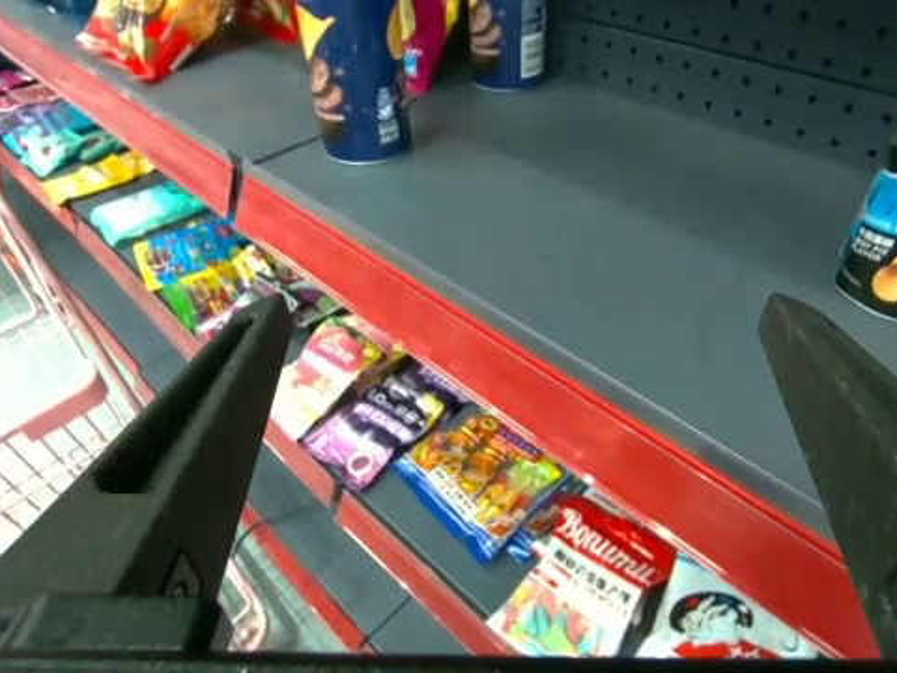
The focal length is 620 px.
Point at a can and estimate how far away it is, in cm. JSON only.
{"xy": [350, 28], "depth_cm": 37.8}
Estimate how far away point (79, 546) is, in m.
0.071
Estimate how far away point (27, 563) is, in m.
0.069
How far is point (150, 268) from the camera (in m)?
0.996
